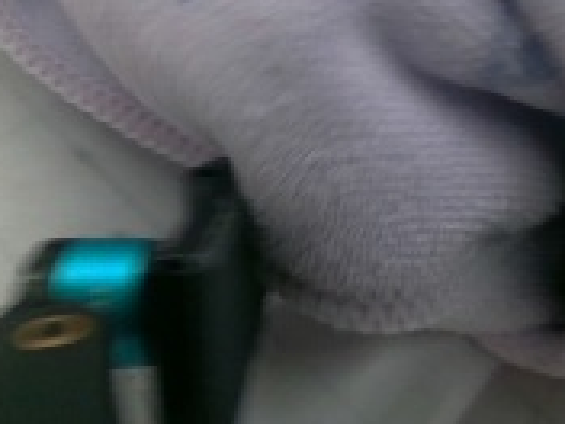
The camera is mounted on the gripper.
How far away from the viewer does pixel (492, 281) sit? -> roughly 8.8 centimeters
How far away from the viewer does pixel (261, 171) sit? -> roughly 8.2 centimeters
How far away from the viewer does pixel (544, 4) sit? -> roughly 7.5 centimeters
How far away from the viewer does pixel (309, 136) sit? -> roughly 7.9 centimeters
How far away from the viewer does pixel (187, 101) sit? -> roughly 8.6 centimeters
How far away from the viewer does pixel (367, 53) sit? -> roughly 7.8 centimeters
